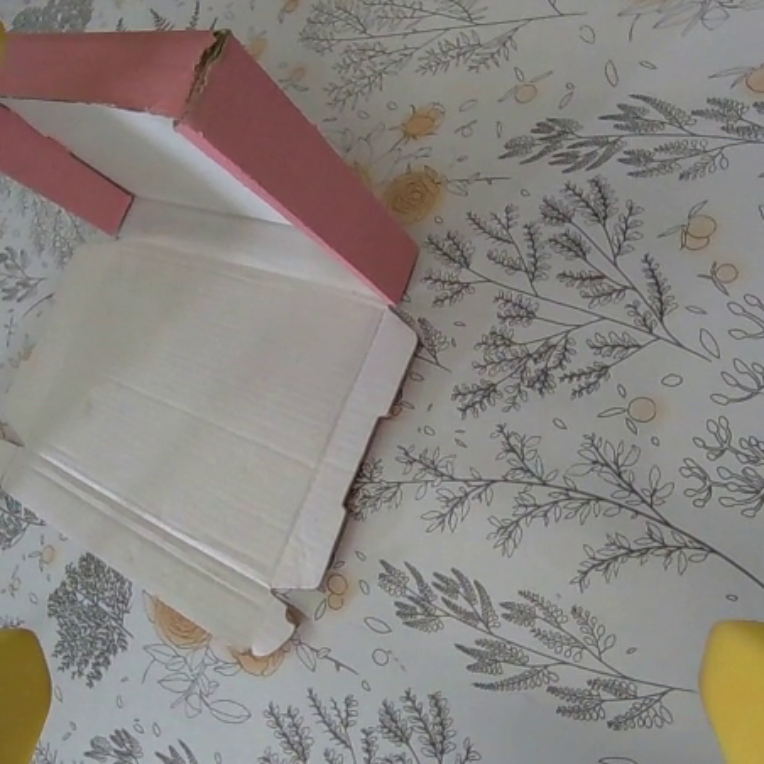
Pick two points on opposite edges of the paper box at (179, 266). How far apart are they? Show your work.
Actual size ≈ 22.0 cm
Opposite edges: (127, 34), (267, 652)
Size in the image = √((267 − 127)² + (652 − 34)²) = 634 px
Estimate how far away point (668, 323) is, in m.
0.229
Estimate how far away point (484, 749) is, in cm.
21.8
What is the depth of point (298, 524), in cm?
27.3
